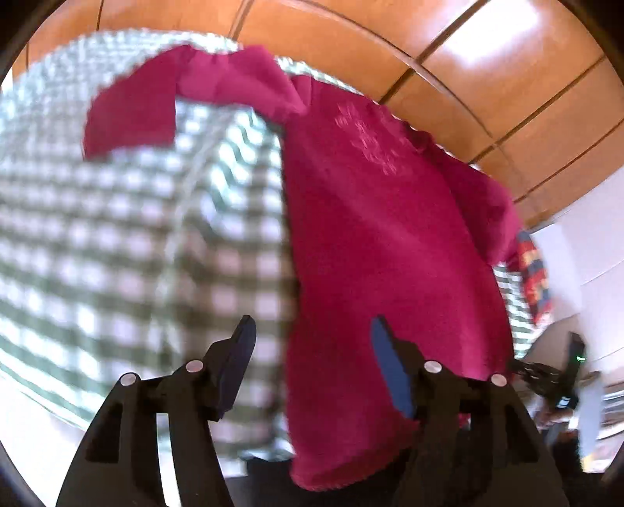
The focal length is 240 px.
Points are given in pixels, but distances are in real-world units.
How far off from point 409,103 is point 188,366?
668mm

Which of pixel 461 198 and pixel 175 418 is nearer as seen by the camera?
pixel 175 418

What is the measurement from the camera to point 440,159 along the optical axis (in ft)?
1.21

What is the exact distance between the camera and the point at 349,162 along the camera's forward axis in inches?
9.40

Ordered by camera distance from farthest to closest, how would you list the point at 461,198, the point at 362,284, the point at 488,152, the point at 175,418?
1. the point at 488,152
2. the point at 461,198
3. the point at 362,284
4. the point at 175,418

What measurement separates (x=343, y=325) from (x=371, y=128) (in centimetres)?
27.3

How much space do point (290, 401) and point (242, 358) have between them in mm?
61

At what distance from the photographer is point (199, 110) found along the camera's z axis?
0.19 metres

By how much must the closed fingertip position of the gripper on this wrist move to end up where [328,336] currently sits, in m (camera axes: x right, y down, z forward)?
(0.011, 0.016, 0.021)

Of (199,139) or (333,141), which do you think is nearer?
(199,139)

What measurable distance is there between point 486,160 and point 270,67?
0.79 meters

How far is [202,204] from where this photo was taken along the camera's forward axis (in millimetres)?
141

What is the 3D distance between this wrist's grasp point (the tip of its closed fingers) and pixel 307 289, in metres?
0.04

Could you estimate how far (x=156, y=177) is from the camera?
146 mm

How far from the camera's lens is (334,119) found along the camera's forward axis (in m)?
0.26

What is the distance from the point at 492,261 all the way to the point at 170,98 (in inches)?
19.63

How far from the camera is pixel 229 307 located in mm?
135

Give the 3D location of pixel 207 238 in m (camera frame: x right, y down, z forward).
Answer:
(-0.066, -0.013, 0.142)

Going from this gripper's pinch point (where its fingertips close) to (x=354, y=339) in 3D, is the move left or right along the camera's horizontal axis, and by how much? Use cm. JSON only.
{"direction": "right", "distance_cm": 2.9}

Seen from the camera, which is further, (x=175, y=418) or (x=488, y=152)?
(x=488, y=152)

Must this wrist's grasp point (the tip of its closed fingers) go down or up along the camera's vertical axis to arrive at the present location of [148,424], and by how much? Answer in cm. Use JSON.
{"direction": "down", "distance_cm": 1.9}

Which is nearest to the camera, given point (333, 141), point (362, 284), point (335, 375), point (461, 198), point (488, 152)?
point (335, 375)

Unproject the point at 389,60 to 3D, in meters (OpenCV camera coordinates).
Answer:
(0.176, -0.451, 0.383)

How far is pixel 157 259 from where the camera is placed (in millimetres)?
122

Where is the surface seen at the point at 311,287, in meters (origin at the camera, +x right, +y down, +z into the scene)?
(0.000, 0.019, 0.165)

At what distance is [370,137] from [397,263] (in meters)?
0.18

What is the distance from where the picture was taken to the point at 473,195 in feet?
1.10
